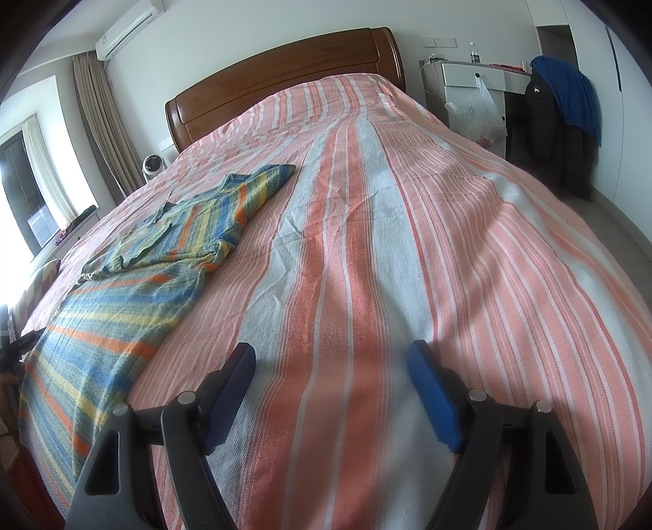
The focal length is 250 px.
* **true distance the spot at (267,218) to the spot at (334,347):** 15.3 cm
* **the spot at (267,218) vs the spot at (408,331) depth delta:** 11.8 cm
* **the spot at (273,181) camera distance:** 26.8 cm
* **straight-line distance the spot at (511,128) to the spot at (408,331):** 165.1 cm
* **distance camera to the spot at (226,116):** 141.4 cm
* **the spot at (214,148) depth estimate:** 115.4 cm
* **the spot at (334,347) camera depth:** 10.3 cm
